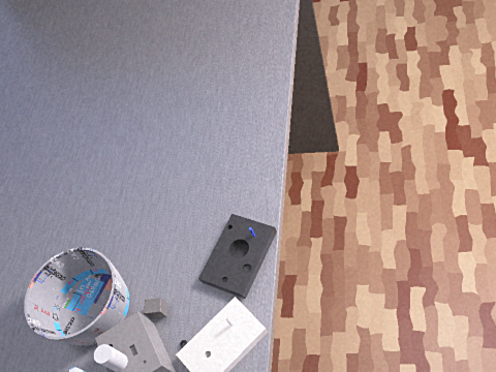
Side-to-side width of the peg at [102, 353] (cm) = 2.9
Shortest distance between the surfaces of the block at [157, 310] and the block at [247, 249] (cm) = 7.2
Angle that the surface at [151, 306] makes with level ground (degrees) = 1
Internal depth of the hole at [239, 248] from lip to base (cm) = 1.8
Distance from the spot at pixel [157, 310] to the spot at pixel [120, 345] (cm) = 8.9
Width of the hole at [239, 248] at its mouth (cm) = 3.9
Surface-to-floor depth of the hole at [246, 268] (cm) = 0.7
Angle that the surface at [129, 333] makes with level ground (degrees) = 0
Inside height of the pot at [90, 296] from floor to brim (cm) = 8.6
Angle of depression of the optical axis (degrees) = 56
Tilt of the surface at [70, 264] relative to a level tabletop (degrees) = 82
